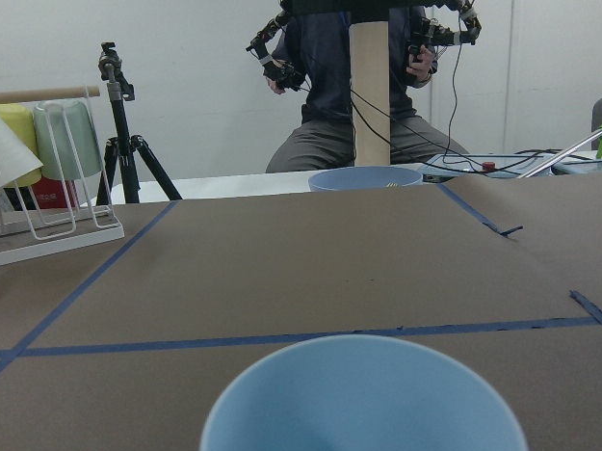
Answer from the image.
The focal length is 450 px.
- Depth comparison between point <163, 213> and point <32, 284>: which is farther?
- point <163, 213>
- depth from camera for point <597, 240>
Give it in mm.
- 426 mm
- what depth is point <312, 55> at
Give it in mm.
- 1593 mm
